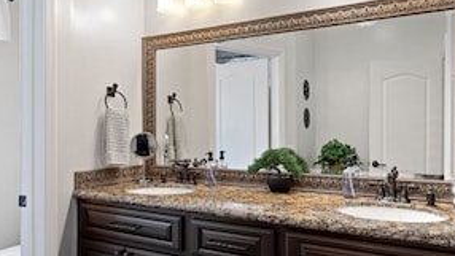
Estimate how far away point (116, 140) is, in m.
2.545
